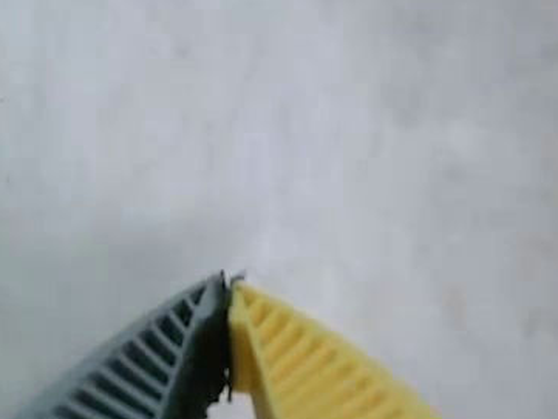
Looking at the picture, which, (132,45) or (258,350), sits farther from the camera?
(132,45)

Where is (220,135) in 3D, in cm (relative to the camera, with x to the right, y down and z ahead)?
(-1.3, -1.6, 15.0)

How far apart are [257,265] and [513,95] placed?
6.7 cm

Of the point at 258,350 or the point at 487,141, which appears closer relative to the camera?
the point at 258,350

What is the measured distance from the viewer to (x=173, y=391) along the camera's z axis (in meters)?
0.101

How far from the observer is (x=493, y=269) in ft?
0.480

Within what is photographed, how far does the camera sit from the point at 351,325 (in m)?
0.145

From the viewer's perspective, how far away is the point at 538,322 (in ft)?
0.476

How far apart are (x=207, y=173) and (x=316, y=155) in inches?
0.93

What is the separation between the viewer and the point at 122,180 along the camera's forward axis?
149 mm

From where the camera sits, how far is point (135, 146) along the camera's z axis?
0.150m

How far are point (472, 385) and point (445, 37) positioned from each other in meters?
0.074

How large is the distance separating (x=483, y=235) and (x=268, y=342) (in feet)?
0.186

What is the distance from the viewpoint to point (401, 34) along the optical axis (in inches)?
6.03

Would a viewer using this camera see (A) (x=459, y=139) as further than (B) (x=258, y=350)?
Yes

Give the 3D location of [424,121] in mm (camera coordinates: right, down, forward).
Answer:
(32, -19, 151)

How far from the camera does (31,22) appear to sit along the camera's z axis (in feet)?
0.504

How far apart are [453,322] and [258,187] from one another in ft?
0.159

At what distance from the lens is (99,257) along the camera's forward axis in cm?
14.6

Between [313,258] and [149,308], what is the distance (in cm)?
3.5

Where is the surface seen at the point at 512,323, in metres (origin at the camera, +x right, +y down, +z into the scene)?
(0.047, 0.023, 0.145)
